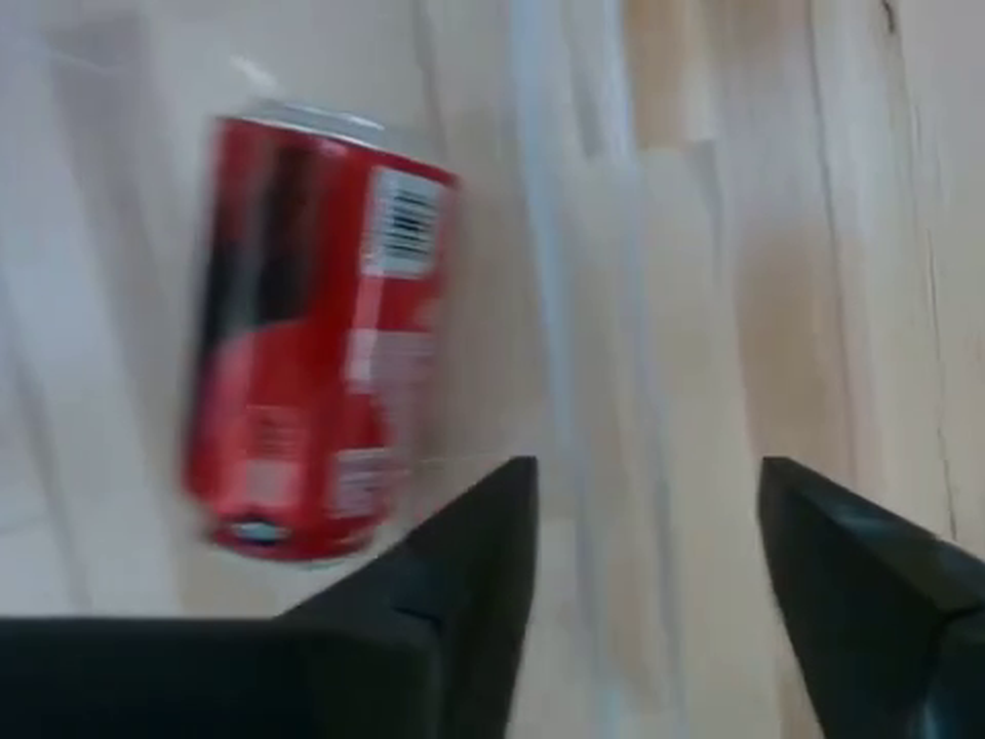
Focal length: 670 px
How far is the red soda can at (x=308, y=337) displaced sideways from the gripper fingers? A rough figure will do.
8cm to the left
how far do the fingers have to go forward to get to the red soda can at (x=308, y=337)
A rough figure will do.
about 6cm
